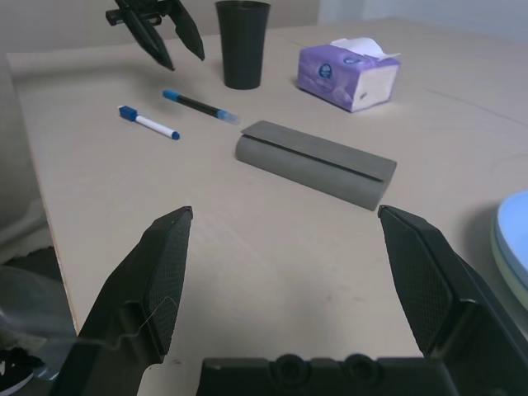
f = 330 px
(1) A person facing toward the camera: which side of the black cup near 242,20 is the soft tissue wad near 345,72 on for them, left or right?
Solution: left
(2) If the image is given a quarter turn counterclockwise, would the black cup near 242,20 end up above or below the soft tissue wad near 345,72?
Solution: below
